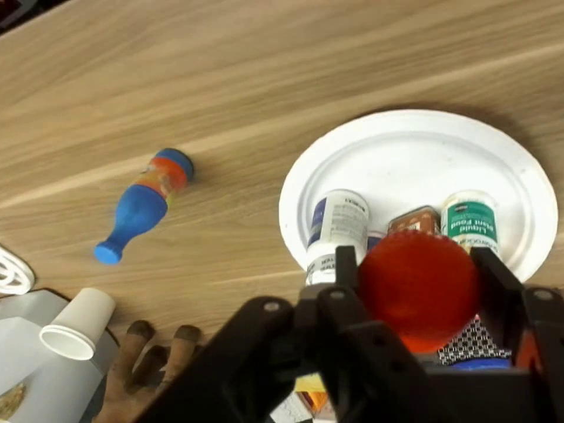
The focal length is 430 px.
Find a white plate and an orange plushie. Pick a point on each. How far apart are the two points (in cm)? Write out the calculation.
White plate: pixel (410, 155), depth ≈ 32.4 cm
Orange plushie: pixel (419, 288), depth ≈ 14.2 cm
Offset in the image plane ≈ 7.4 cm
Depth offset = 32.4 − 14.2 = 18.2 cm
Total distance = √(offset in the image plane² + depth offset²) = √(7.4² + 18.2²) = 19.6 cm
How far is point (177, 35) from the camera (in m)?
0.29
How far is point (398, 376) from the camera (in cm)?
8.5
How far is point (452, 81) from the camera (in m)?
0.28
